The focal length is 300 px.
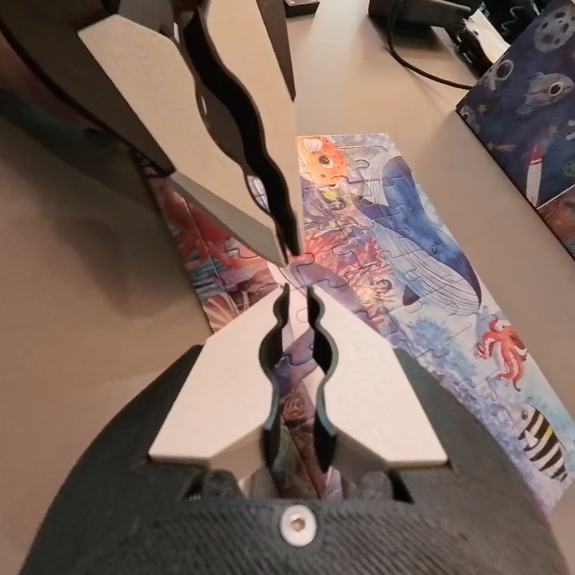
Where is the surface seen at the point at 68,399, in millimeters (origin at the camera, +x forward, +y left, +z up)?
(122, 87, -46)

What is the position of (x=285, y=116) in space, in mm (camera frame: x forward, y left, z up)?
(133, 0, 69)

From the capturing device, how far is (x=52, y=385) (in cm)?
12.3

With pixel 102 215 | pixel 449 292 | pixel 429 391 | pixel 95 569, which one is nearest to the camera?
pixel 95 569

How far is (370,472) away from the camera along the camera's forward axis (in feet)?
0.185

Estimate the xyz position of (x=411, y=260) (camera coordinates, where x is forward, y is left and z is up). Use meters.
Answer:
(0.227, -0.094, 0.019)

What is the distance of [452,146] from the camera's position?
12.87 inches

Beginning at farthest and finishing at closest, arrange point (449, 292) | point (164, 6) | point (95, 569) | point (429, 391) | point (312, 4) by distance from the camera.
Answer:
point (312, 4), point (449, 292), point (164, 6), point (429, 391), point (95, 569)

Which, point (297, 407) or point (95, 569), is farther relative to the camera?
point (297, 407)

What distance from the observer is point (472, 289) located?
235mm

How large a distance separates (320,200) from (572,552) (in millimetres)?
269

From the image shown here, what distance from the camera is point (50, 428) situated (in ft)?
0.381

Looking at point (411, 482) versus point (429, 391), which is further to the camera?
point (429, 391)

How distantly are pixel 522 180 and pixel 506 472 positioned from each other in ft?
1.247

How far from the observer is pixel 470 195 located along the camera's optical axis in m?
0.297

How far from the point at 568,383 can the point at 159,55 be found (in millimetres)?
324

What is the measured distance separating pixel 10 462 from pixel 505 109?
471 mm

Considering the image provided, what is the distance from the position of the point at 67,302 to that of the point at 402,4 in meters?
0.439

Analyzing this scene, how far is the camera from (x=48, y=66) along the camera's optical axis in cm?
9.2

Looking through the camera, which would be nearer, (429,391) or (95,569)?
(95,569)

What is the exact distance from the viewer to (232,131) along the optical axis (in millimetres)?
146

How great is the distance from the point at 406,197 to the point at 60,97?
9.15 inches

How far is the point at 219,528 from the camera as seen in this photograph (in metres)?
0.046
